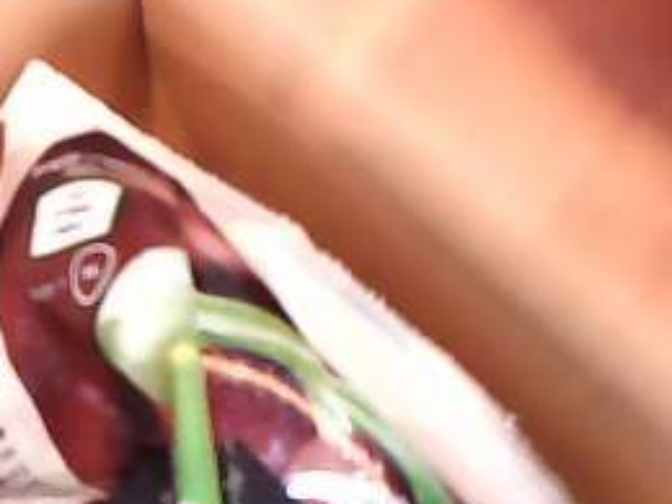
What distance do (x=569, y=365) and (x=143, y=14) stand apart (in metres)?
0.075

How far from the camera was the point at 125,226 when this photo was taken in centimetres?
13.4

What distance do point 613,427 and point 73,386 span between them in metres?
0.070

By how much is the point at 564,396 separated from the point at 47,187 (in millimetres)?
72

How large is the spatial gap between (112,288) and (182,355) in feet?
0.044

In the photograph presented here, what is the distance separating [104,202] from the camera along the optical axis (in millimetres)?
136

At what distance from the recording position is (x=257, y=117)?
0.543 feet

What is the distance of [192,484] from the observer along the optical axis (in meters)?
0.112

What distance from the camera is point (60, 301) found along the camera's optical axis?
13.1 centimetres

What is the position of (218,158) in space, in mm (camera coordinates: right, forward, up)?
(-19, 186, 15)

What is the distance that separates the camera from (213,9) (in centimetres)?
15.1

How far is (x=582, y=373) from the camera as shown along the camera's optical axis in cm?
15.2

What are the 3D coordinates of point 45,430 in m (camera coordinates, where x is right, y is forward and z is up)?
(-0.032, 0.127, -0.020)

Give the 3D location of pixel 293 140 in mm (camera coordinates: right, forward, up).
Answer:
(-6, 163, 15)

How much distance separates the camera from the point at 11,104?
151mm

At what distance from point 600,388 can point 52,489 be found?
0.069m

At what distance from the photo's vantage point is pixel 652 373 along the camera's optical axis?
14.8 cm
